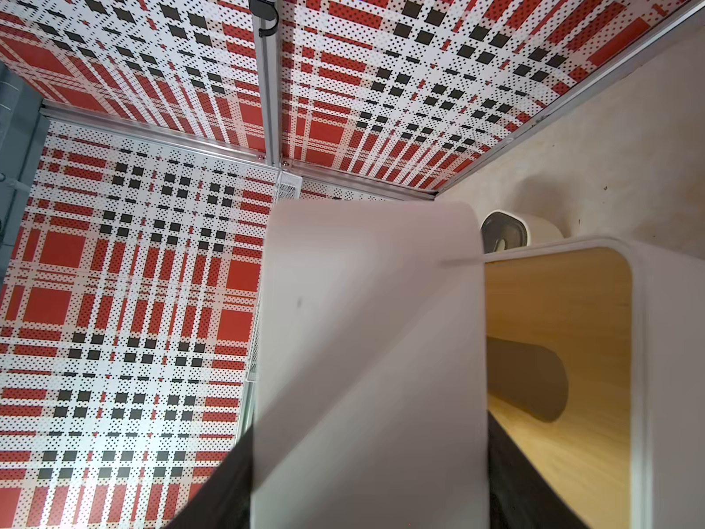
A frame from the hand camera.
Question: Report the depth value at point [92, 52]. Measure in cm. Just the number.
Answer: 50.1

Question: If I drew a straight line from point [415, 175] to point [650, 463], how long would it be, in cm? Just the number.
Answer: 76.0

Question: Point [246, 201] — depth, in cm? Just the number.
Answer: 76.8

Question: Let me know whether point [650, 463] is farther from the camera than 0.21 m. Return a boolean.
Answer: False

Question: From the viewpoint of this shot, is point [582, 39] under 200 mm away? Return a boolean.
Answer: False

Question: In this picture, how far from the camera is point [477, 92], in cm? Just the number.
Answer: 50.2

